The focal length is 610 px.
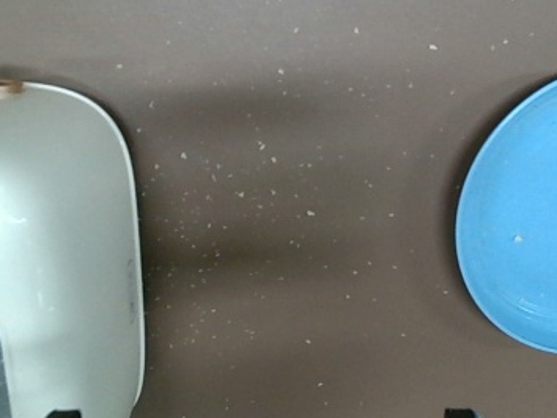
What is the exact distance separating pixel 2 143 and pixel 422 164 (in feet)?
0.807

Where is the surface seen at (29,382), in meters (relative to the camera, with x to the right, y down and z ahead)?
(-0.095, 0.066, 0.238)

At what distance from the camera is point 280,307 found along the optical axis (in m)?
0.413

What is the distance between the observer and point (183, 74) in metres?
0.361

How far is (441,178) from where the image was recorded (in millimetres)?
389

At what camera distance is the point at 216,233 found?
0.394 meters

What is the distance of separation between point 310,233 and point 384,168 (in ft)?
0.207

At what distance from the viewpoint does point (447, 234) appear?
0.402 meters

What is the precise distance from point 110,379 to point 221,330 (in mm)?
115

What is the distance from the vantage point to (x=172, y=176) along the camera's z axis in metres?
0.381

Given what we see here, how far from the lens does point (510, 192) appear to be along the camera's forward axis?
1.274ft

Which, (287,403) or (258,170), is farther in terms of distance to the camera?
(287,403)

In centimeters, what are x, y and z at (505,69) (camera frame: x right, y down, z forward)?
(14.1, -8.6, 37.0)

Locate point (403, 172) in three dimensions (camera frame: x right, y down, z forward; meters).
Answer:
(0.080, -0.024, 0.387)

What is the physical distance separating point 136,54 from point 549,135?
0.260 m

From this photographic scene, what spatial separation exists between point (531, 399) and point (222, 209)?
0.270m

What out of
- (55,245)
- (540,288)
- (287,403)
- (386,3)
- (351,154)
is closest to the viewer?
(55,245)

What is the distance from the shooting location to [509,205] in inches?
15.39

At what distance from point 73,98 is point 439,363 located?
30.1cm

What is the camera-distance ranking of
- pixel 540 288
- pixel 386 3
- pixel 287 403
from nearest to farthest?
pixel 386 3 < pixel 540 288 < pixel 287 403

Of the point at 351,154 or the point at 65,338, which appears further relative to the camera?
the point at 351,154

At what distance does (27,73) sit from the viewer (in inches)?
14.05

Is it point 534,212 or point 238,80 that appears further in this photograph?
point 534,212
